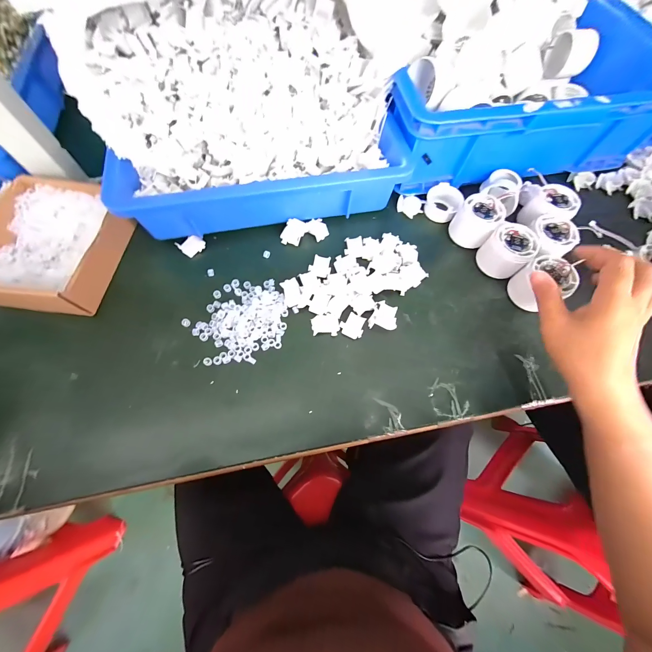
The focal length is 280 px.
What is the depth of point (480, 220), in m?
0.370
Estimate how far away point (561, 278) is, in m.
0.332
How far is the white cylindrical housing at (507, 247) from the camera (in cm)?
37.6
